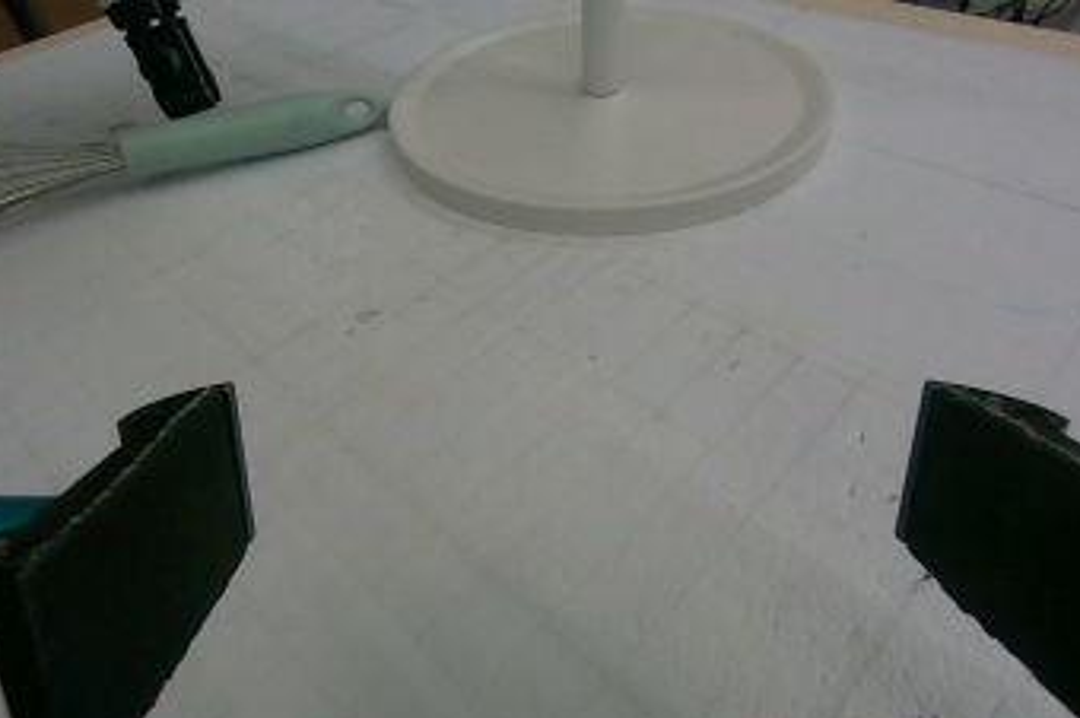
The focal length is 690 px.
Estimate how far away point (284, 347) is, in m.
0.243
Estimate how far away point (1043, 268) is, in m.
0.235
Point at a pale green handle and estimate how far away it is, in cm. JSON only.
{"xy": [281, 125], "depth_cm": 33.5}
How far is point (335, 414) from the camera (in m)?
0.219
